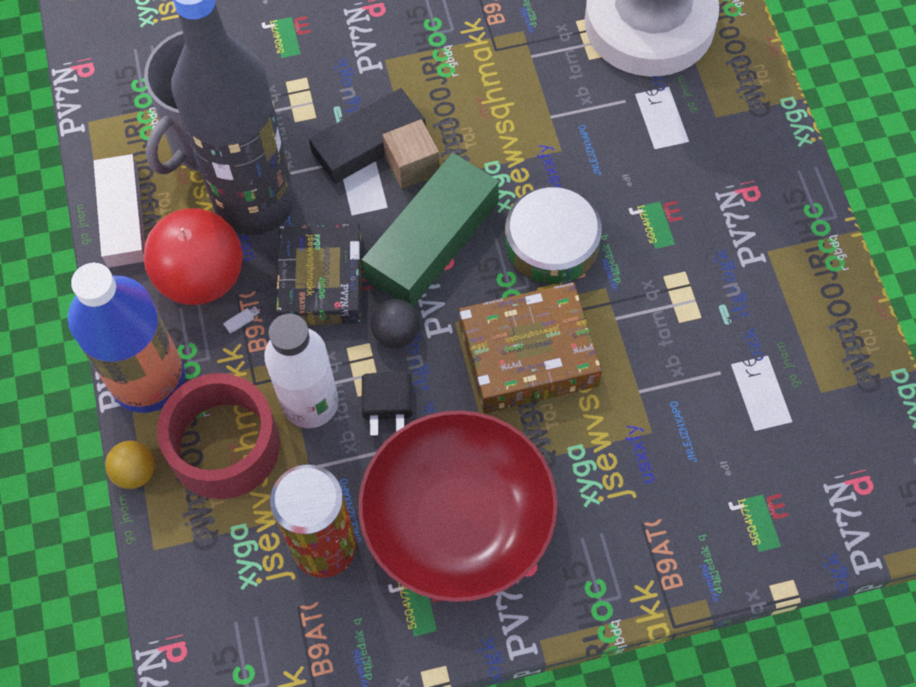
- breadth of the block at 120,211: 38 millimetres
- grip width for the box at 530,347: 105 millimetres
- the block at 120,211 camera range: 1235 millimetres
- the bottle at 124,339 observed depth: 1057 millimetres
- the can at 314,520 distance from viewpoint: 996 millimetres
